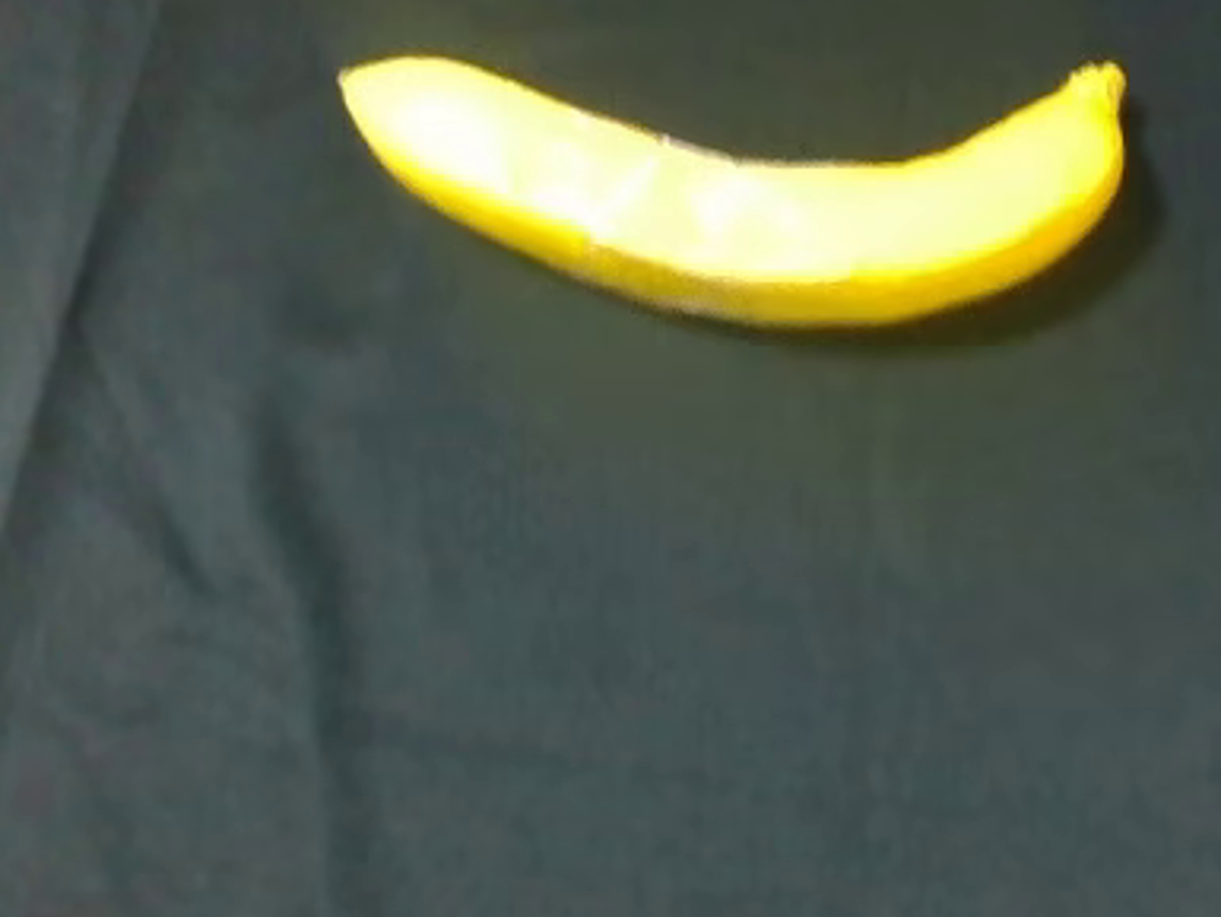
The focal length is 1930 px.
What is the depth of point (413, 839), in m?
0.421
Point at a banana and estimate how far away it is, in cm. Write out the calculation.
Pixel: (680, 226)
Edges: (406, 190), (1110, 196)
Apparent span = √((1110 - 406)² + (196 - 190)²) = 704 px
True span ≈ 16.8 cm
Depth = focal length × true span / apparent span = 1930 × 16.8 / 704 = 46.1 cm
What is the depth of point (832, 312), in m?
0.446
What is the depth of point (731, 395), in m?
0.458
